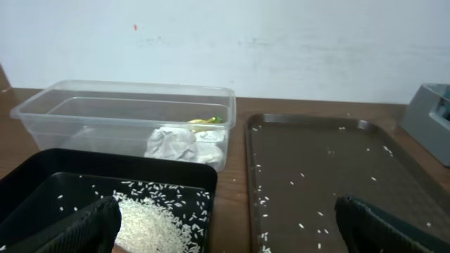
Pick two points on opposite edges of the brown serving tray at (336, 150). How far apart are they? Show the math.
Physical size ≈ 30.3 cm
Opposite edges: (249, 183), (436, 183)
Apparent size = 436 - 249 = 187 px
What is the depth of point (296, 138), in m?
0.47
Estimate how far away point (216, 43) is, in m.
0.55
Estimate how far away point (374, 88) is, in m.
0.61
